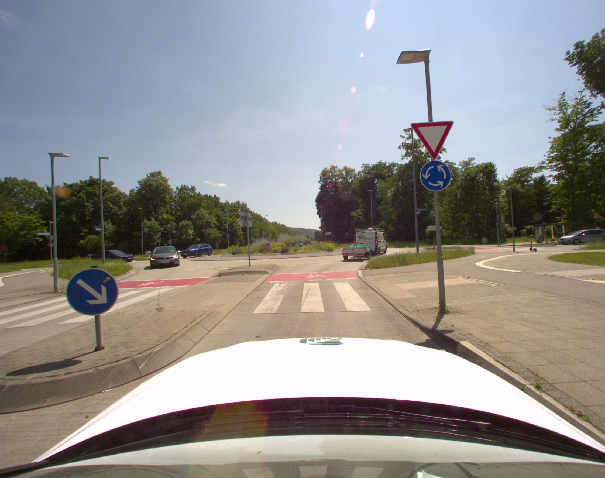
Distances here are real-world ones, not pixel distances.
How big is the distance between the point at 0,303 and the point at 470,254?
73.9 ft

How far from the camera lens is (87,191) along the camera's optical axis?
5633 centimetres

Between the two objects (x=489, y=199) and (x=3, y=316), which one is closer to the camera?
(x=3, y=316)

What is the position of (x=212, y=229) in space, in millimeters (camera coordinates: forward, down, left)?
(63684, -2312, 21114)

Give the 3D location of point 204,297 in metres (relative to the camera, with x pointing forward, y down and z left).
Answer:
(7.07, 1.52, 2.56)

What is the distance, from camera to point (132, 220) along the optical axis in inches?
2232

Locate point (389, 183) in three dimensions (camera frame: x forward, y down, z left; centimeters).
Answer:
(5664, -1202, -1947)

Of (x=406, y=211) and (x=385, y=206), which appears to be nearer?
(x=406, y=211)

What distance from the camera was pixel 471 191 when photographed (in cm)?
3858

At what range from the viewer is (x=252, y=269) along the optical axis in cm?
1225

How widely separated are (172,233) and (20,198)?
1193 inches

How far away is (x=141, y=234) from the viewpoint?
178ft

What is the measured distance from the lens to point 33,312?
282 inches

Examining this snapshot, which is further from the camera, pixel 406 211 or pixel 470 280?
pixel 406 211

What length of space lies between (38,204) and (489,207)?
87.1m

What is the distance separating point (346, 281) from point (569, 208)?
4792cm

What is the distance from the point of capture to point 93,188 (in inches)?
2249

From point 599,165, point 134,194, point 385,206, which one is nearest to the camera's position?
point 599,165

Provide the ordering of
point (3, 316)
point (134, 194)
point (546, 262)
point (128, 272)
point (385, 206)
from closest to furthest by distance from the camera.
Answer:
1. point (3, 316)
2. point (546, 262)
3. point (128, 272)
4. point (385, 206)
5. point (134, 194)

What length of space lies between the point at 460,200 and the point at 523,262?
3556cm

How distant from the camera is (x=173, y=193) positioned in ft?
210

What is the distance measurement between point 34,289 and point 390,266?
15258 millimetres

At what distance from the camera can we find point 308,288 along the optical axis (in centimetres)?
805
